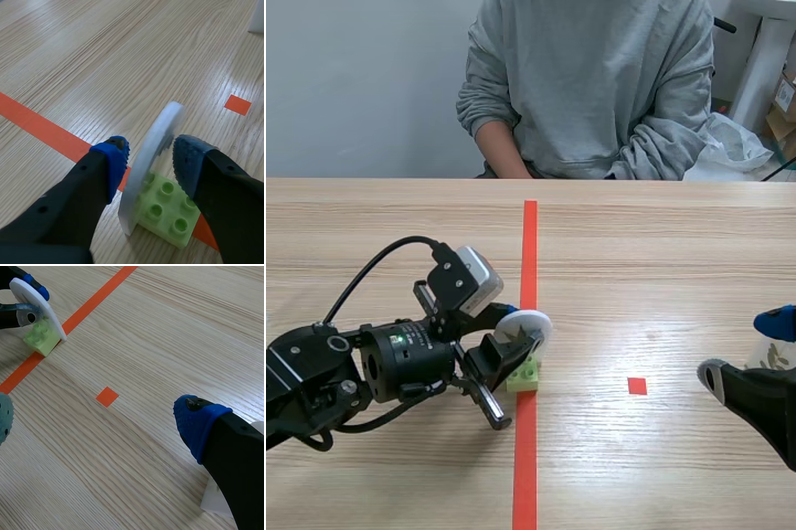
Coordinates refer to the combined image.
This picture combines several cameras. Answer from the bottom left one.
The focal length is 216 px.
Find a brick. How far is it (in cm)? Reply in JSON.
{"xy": [42, 336], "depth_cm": 26.9}
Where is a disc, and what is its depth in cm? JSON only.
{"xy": [37, 299], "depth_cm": 23.1}
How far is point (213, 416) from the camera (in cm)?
8.6
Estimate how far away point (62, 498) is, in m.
0.212
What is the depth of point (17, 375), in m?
0.282
